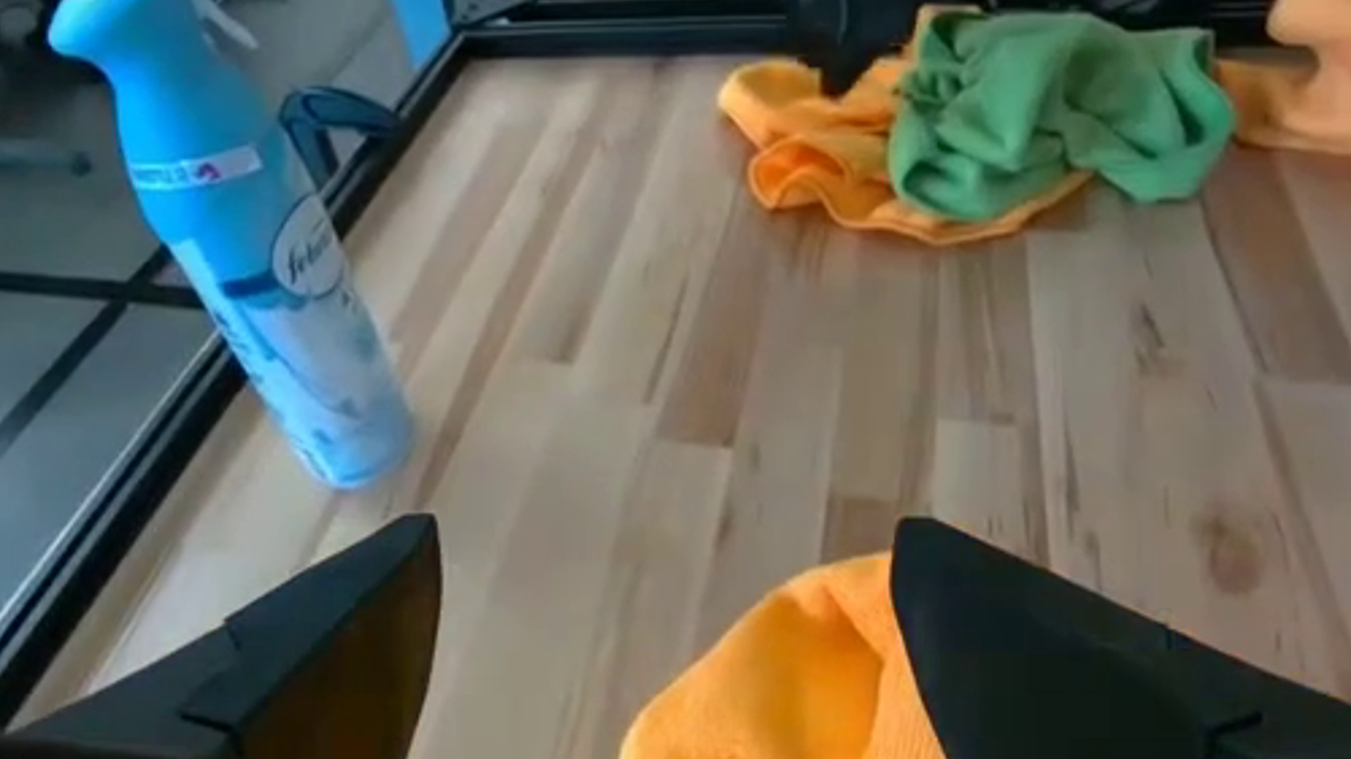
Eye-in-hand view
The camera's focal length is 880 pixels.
Question: I'm curious how wide the green towel is.
Answer: To grasp the green towel, the gripper must open about 3.3 in.

Question: Tell me the actual length of the green towel.
Answer: A ruler laid along the green towel would read about 6.8 in.

Question: Distance between the pale blue spray bottle located at (228, 198) and the green towel located at (1044, 93) please
Answer: From the pale blue spray bottle located at (228, 198) to the green towel located at (1044, 93) it is 15.6 in.

Question: Which is farther away in this picture, the green towel or the pale blue spray bottle?
Answer: As for the green towel and the pale blue spray bottle, the farther away is the green towel.

